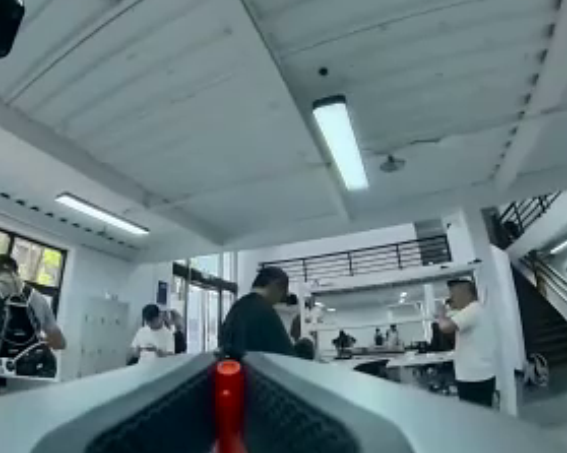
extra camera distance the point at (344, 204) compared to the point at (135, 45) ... 1.98m
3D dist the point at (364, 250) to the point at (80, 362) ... 6.43m
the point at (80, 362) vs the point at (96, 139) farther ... the point at (80, 362)
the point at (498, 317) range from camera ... 2.99m
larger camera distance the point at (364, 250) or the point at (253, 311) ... the point at (364, 250)
